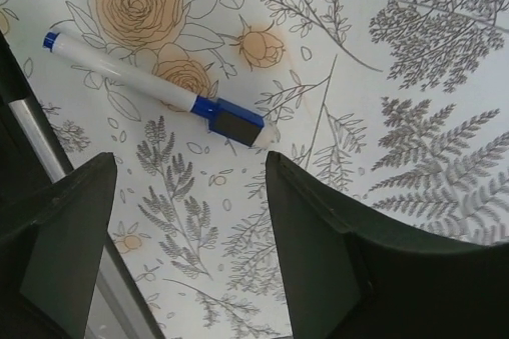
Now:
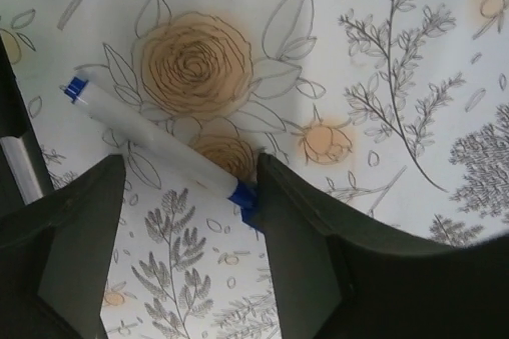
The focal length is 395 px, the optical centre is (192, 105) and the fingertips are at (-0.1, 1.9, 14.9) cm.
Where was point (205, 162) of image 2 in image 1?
[167, 84]
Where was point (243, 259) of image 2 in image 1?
[230, 177]
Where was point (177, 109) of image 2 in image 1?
[134, 44]
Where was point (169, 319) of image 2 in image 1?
[185, 255]
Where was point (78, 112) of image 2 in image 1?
[62, 65]
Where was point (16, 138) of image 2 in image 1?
[21, 100]
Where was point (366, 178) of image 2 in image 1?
[306, 73]
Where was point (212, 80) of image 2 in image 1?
[154, 12]
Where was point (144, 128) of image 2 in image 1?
[114, 66]
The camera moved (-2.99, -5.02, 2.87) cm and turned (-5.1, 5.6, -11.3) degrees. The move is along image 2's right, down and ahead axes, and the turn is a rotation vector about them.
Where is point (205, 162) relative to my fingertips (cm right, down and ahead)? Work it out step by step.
Match in image 1: (167, 84)
Lens distortion: small
Corrected for the turn = (167, 84) rotated by (5.1, -5.6, 11.3) degrees = (136, 40)
Parallax in y = 40 − 162 = -122 px
Pixels from centre = 40 − 105 = -65 px
Depth = (focal length × move down − pixels from centre × move ahead) ÷ parallax = (395 × (-5.02) − (-65) × 2.87) ÷ (-122) = (-1982.9 − (-186.55)) ÷ (-122) = -1796.35 ÷ (-122) = 14.7 cm
Right of the camera = (x − centre x) × depth ÷ focal length = (205 − 192) × 14.7 ÷ 395 = 0.5 cm
Down from the camera = (y − centre y) × depth ÷ focal length = (162 − 105) × 14.7 ÷ 395 = 2.1 cm
Offset = (right, down, depth) − fingertips = (0.5, 2.1, 14.7) − (-0.1, 1.9, 14.9) = (0.6, 0.2, -0.2) cm
If I closed now, would that point be between the fingertips? yes
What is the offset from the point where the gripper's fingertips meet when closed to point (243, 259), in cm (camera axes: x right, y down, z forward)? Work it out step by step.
Match in image 1: (230, 177)
Lens distortion: small
Corrected for the turn = (230, 177) rotated by (5.1, -5.6, 11.3) degrees = (180, 143)
Parallax in y = 143 − 259 = -116 px
Pixels from centre = 143 − 105 = 38 px
Depth = (focal length × move down − pixels from centre × move ahead) ÷ parallax = (395 × (-5.02) − 38 × 2.87) ÷ (-116) = (-1982.9 − 109.06) ÷ (-116) = -2091.96 ÷ (-116) = 18.0 cm
Right of the camera = (x − centre x) × depth ÷ focal length = (243 − 192) × 18.0 ÷ 395 = 2.3 cm
Down from the camera = (y − centre y) × depth ÷ focal length = (259 − 105) × 18.0 ÷ 395 = 7.0 cm
Offset = (right, down, depth) − fingertips = (2.3, 7.0, 18.0) − (-0.1, 1.9, 14.9) = (2.4, 5.1, 3.1) cm
If I closed now, would that point be between the fingertips? no
